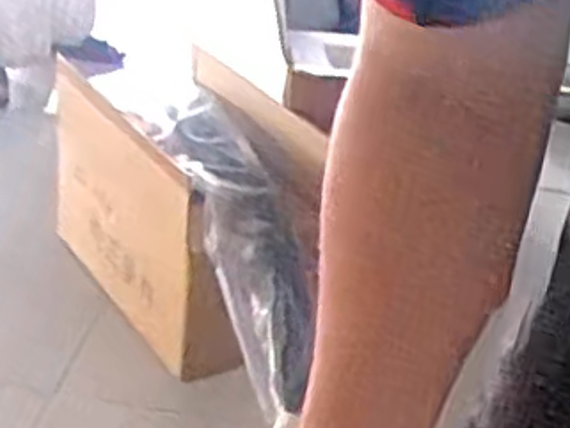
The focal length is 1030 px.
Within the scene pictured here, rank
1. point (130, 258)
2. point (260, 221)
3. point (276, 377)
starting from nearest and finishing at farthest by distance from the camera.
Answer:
point (276, 377) → point (260, 221) → point (130, 258)

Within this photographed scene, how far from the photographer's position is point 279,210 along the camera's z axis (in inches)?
52.63

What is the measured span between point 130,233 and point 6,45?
2.921ft

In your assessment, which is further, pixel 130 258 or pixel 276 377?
pixel 130 258

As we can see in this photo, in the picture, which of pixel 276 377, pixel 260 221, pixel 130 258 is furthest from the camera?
pixel 130 258

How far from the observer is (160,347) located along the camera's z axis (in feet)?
4.305

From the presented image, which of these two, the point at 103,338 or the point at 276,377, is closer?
the point at 276,377

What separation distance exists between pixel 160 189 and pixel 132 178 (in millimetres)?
52

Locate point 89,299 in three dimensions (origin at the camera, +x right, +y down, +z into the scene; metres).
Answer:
(-0.273, 0.119, 1.469)

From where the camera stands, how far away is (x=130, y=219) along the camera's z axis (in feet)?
4.747

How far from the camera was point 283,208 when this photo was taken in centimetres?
134.5

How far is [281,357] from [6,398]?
358 millimetres

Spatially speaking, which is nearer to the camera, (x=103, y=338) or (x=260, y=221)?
(x=260, y=221)

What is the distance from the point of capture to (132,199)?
4.771 ft

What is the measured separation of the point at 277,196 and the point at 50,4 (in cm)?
106.1

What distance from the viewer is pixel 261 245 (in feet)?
4.101

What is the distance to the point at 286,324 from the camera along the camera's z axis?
3.859 feet

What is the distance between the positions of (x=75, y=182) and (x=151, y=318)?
0.916ft

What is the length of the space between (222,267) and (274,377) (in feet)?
0.510

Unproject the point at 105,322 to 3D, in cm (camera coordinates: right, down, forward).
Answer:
(-24.7, 14.9, 144.7)

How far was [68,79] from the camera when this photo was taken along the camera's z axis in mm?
1484

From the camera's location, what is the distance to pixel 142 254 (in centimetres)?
140.0

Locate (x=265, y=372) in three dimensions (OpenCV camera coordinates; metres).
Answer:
(-0.021, 0.173, 1.140)
